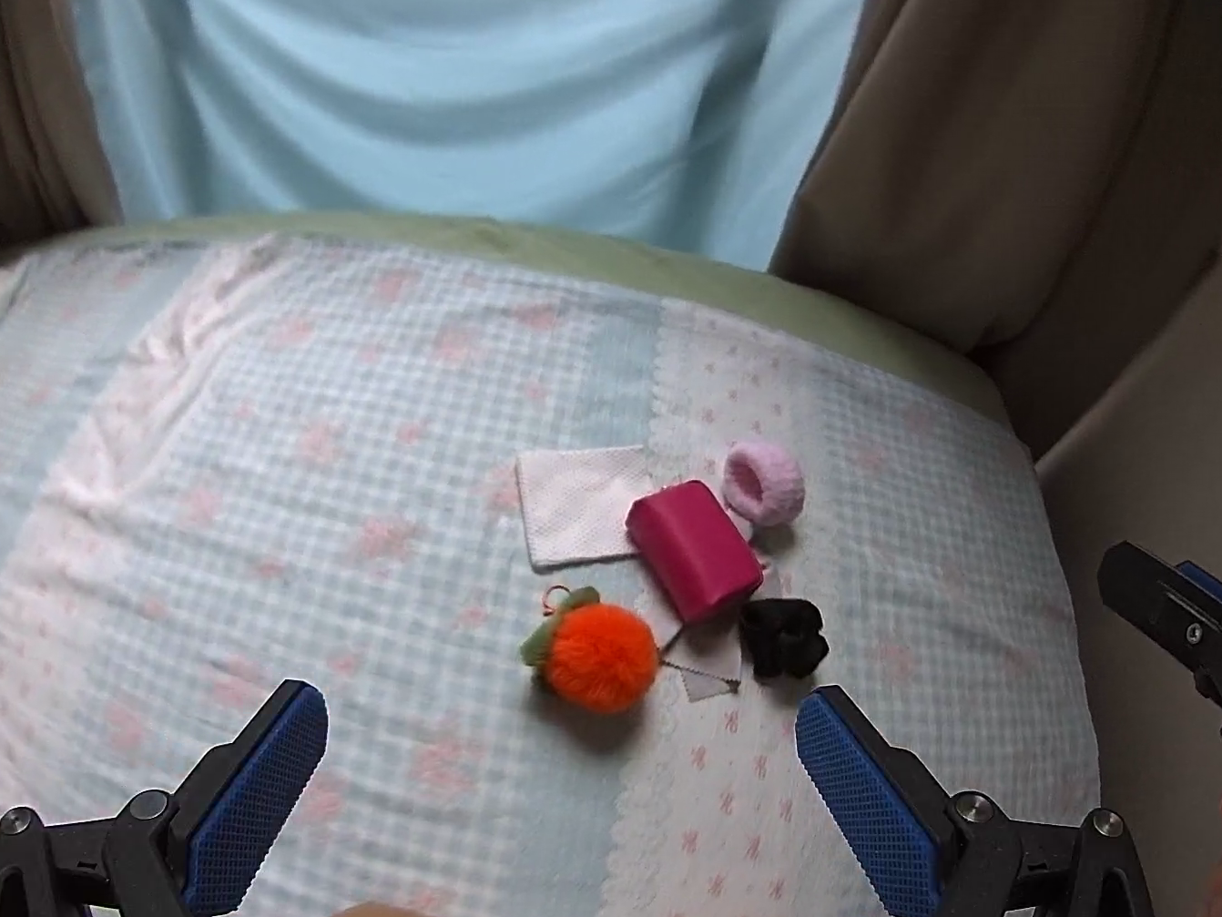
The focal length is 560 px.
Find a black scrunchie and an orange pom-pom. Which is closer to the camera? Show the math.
Black scrunchie: at (788, 641), depth ≈ 36.7 cm
Orange pom-pom: at (601, 659), depth ≈ 33.0 cm
Depths: 33.0 < 36.7
Closer: orange pom-pom
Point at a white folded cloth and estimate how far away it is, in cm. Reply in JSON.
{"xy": [574, 504], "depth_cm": 44.0}
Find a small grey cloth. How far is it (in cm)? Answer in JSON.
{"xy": [710, 682], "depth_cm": 38.8}
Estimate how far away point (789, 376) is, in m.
0.537
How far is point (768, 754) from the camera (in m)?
0.366
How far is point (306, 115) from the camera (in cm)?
65.4
